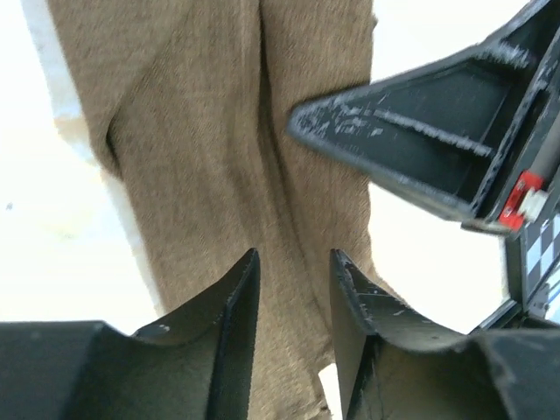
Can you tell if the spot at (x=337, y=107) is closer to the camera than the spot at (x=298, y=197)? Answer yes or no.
Yes.
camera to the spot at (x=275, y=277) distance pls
The z-distance from the camera to the spot at (x=275, y=277) is 8.3 inches.
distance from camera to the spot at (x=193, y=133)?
The estimated depth of the spot at (x=193, y=133) from the camera is 6.4 inches.
